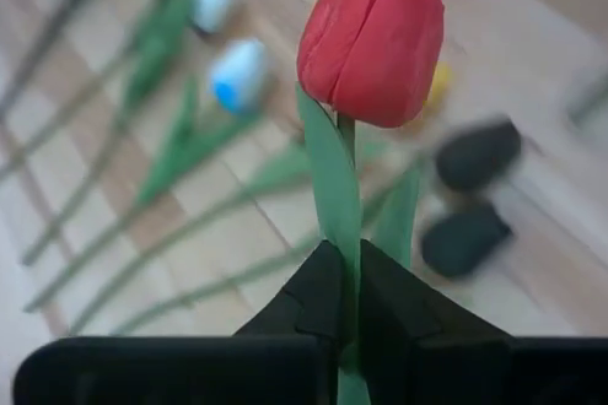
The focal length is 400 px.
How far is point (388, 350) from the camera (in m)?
0.070
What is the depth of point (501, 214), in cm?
22.1
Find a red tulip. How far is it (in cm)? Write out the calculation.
Pixel: (374, 30)
Edge pixels: (309, 17), (437, 54)
Size in the image = √((437 - 309)² + (54 - 17)²) = 133 px
Actual size ≈ 3.1 cm
Depth = focal length × actual size / size in the image = 400 × 3.1 / 133 = 9.3 cm
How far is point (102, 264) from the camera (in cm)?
28.6
